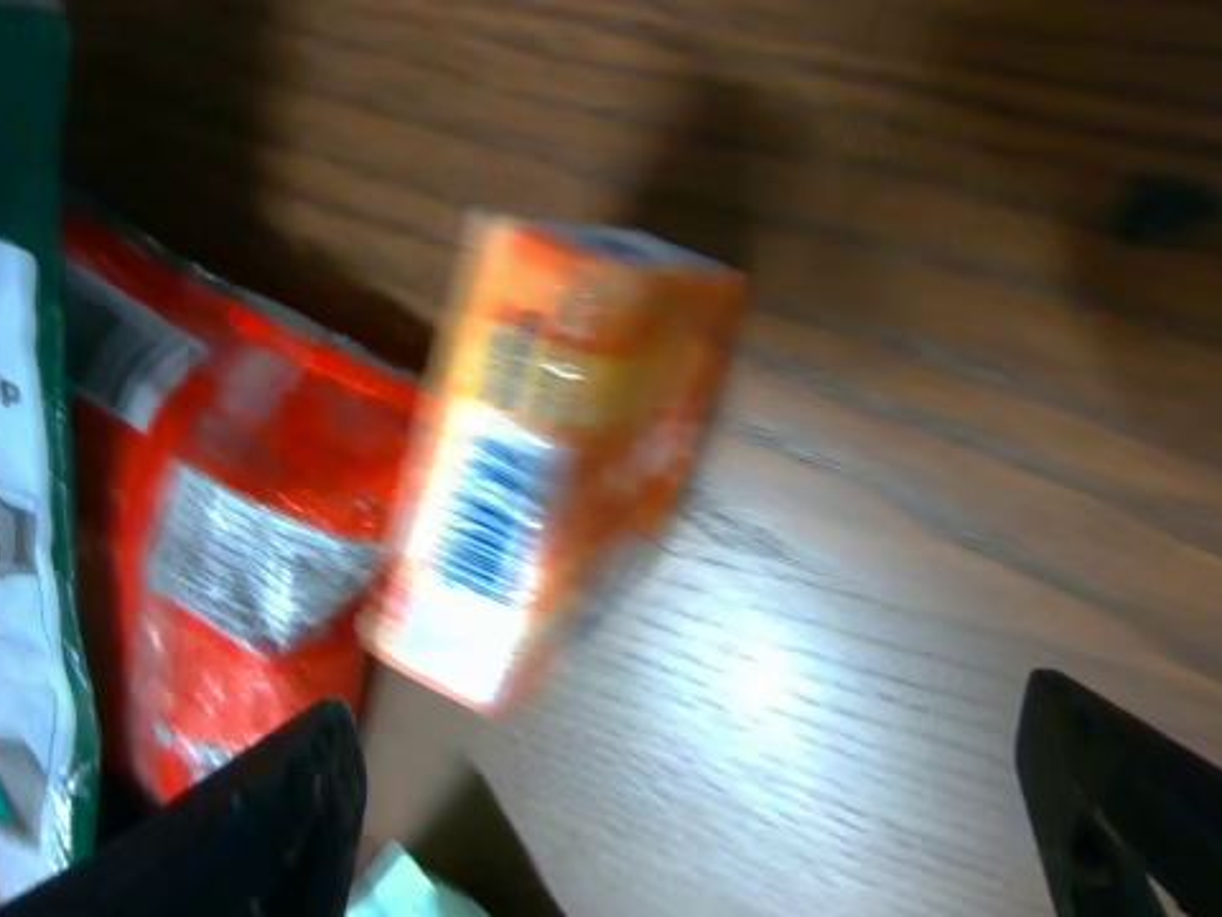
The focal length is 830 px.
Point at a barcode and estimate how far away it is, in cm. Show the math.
Pixel: (131, 355)
Endpoints: (84, 393), (142, 303)
Size in the image = √((142 − 84)² + (393 − 303)²) = 107 px
Physical size ≈ 2.1 cm
Depth = focal length × physical size ÷ size in the image = 830 × 2.1 ÷ 107 = 16.3 cm
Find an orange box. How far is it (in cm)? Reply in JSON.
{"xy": [589, 332], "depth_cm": 11.2}
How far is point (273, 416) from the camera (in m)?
0.17
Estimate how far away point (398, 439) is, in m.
0.17
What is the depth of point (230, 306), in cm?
17.2
